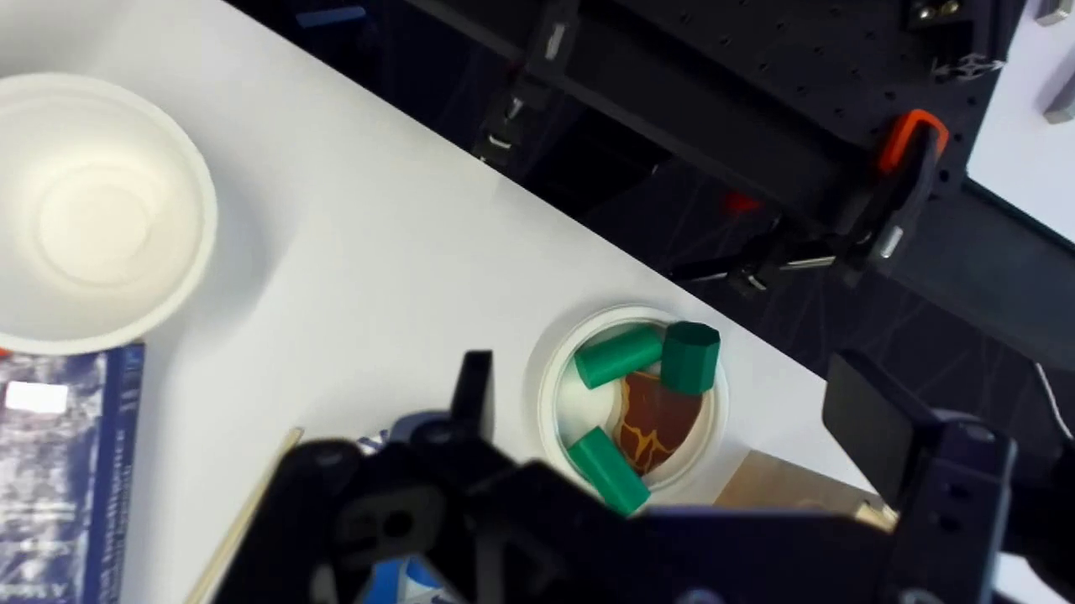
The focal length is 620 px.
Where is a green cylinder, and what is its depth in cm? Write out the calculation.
Location: (625, 353)
Edges: (579, 372), (660, 339)
Apparent span = sqrt((660 - 579)^2 + (372 - 339)^2) = 87 px
True span ≈ 6.5 cm
Distance from the camera = focal length * true span / apparent span = 620 * 6.5 / 87 = 46.3 cm
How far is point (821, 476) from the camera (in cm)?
41.1
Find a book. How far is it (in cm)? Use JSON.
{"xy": [69, 395], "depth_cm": 34.7}
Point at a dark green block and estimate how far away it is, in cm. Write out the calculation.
Location: (692, 338)
Edges: (683, 393), (695, 323)
Apparent span = sqrt((695 - 683)^2 + (393 - 323)^2) = 71 px
True span ≈ 5.2 cm
Distance from the camera = focal length * true span / apparent span = 620 * 5.2 / 71 = 45.4 cm
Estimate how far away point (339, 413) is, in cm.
42.4
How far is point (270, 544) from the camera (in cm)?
8.7
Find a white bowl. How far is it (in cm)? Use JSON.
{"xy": [106, 185], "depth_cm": 38.3}
